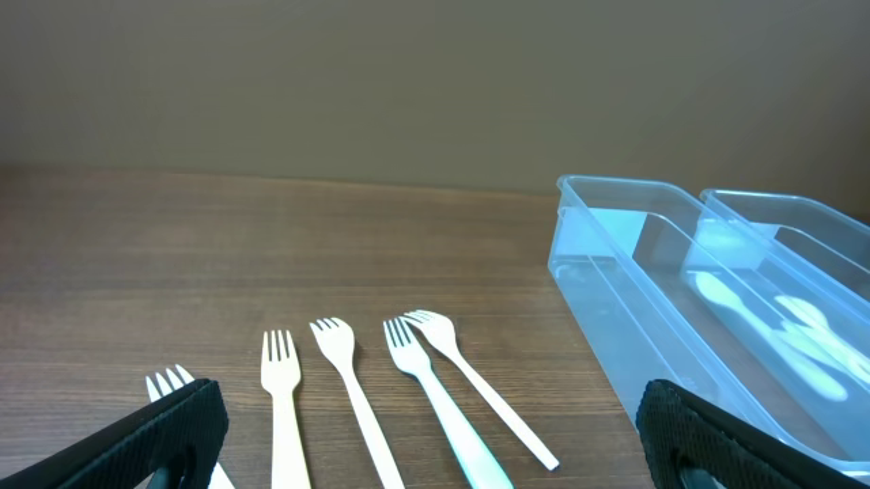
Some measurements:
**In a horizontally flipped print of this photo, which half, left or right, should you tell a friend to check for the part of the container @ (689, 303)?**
left

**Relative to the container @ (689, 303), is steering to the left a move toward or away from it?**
away from

